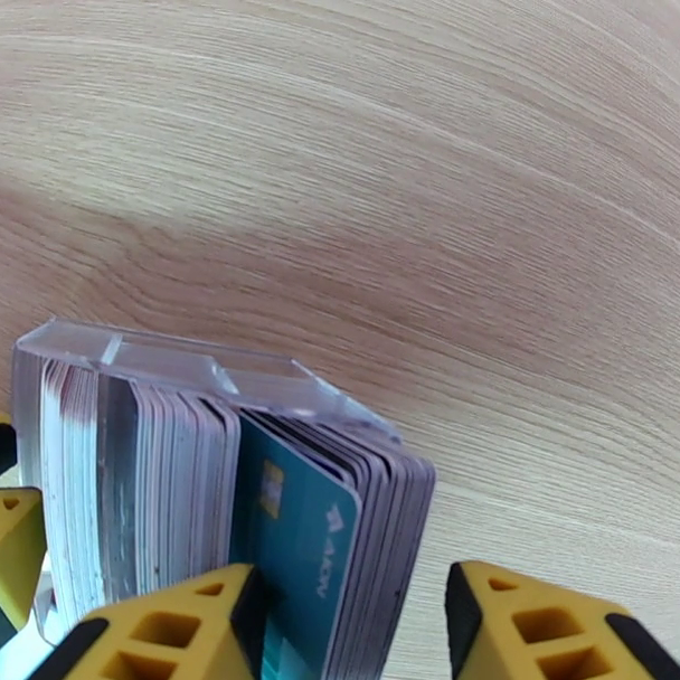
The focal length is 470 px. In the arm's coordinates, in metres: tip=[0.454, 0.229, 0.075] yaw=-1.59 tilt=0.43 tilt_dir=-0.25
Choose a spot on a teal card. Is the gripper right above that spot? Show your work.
Teal card: pixel (308, 549)
Spot straight below the gripper: (361, 585)
Error right in the picture ~ -0.010 m
Error up in the picture ~ 0.015 m
Picture right, in the arm's axes = (cos(yaw), sin(yaw)) = (cos(-1.59), sin(-1.59)) = (-0.019, -1.000)
Picture up, in the arm's axes = (-sin(yaw), cos(yaw)) = (1.000, -0.019)
Move = error right * picture right + error up * picture up = -0.010 * (-0.019, -1.000) + 0.015 * (1.000, -0.019) = (0.015, 0.010) m
Goal = tip + move = (0.454, 0.229) + (0.015, 0.010) = (0.469, 0.239) m
Length of the move = sqrt(0.015**2 + 0.010**2) = 0.018 m
Lined up (within 0.02 m)? 0.018 < 0.02, so yes
